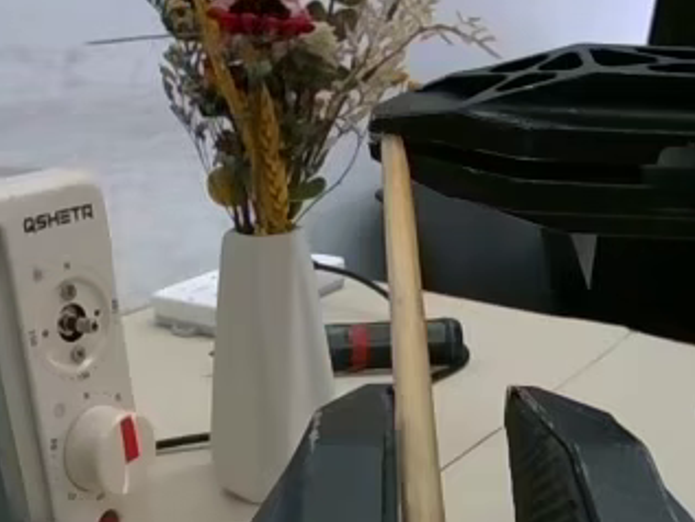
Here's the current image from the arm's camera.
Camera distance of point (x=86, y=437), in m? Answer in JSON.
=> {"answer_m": 0.350}
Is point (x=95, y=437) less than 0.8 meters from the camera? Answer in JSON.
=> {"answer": true}
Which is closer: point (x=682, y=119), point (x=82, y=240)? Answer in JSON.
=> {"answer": "point (x=682, y=119)"}
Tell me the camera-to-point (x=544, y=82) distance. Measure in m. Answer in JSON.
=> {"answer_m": 0.146}
